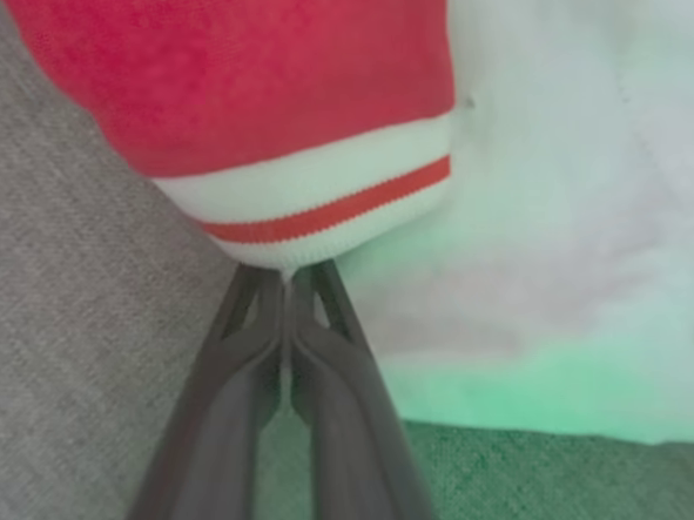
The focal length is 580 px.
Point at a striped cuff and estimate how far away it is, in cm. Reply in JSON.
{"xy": [304, 206], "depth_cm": 8.5}
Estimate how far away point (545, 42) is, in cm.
10.2
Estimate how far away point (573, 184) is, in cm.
9.8
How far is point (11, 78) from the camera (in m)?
0.11
